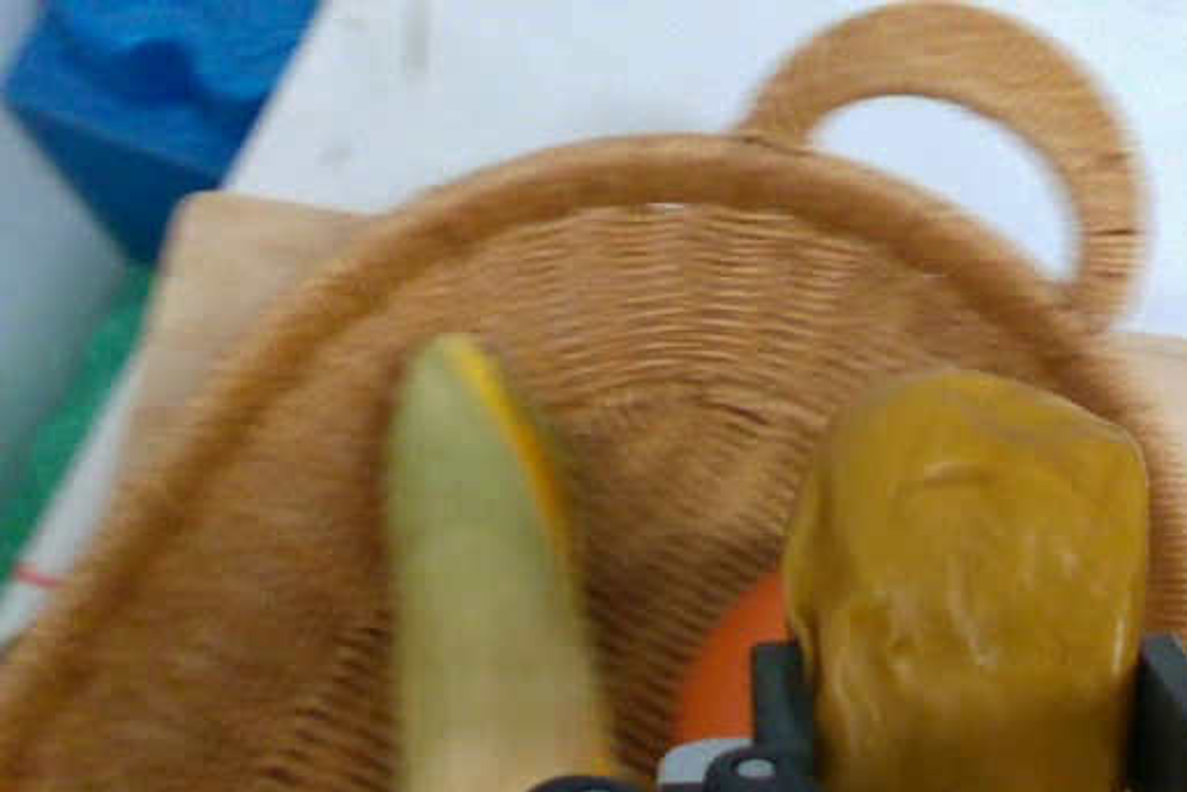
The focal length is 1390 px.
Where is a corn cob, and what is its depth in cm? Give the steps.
Position in the image: (472, 626)
Edge pixels: (394, 632), (588, 626)
Size in pixels = √((588 − 394)² + (632 − 626)²) = 194 px
True size ≈ 4.8 cm
Depth = focal length × true size / size in pixels = 1390 × 4.8 / 194 = 34.4 cm
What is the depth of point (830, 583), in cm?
17.9
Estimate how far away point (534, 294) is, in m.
0.388
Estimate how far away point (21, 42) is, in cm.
66.4
